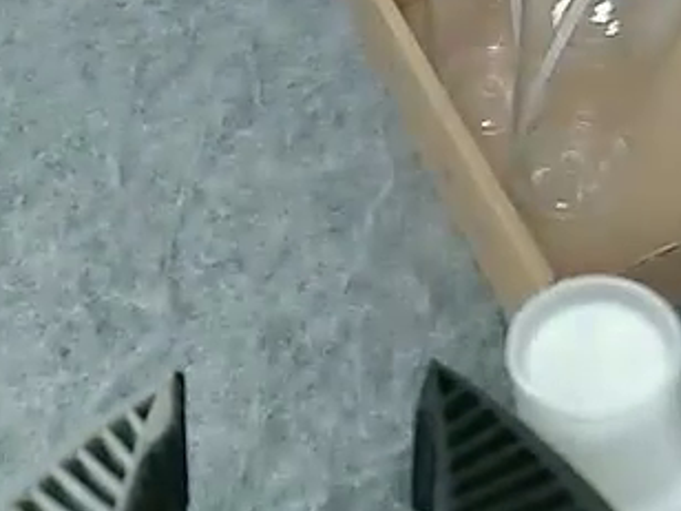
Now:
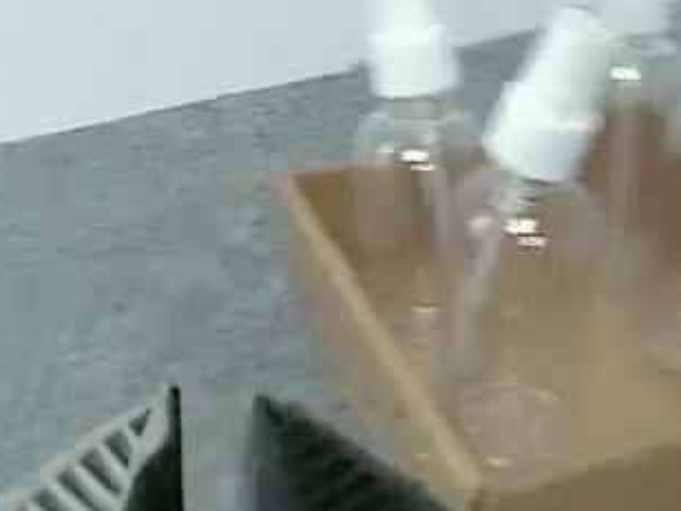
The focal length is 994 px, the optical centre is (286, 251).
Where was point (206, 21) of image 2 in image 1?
out of view
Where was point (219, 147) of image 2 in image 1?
out of view
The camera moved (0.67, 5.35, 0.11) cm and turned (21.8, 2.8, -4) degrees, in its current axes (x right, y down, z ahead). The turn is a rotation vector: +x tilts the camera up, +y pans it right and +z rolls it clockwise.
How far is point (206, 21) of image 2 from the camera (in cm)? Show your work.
In image 1: out of view, so can't triangulate
Depth: about 58.5 cm
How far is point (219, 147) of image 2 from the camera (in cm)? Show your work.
In image 1: out of view, so can't triangulate
Depth: about 50.9 cm
